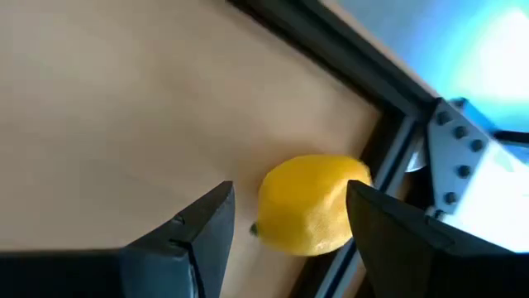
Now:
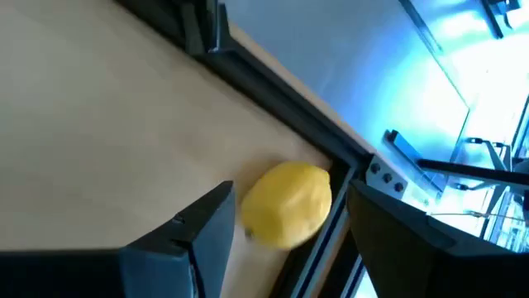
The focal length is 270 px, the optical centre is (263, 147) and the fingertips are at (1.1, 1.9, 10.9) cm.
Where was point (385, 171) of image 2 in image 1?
[457, 123]
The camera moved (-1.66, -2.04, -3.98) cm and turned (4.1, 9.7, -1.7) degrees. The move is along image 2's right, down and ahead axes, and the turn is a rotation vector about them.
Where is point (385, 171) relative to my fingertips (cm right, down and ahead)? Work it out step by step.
In image 1: (457, 123)
Lens distortion: small
With the camera's turn undone = (457, 123) rotated by (-4.1, -9.7, 1.7) degrees = (395, 148)
Shift in y = 148 − 171 = -23 px
Pixels from centre = 148 − 147 = 1 px
Depth = (focal length × move down − pixels from centre × move ahead) ÷ shift = (270 × (-2.04) − 1 × (-3.98)) ÷ (-23) = (-550.8 − (-3.98)) ÷ (-23) = -546.82 ÷ (-23) = 23.8 cm
Right of the camera = (x − centre x) × depth ÷ focal length = (385 − 263) × 23.8 ÷ 270 = 10.8 cm
Down from the camera = (y − centre y) × depth ÷ focal length = (171 − 147) × 23.8 ÷ 270 = 2.1 cm
Offset = (right, down, depth) − fingertips = (10.8, 2.1, 23.8) − (1.1, 1.9, 10.9) = (9.7, 0.2, 12.9) cm
Between the fingers? no
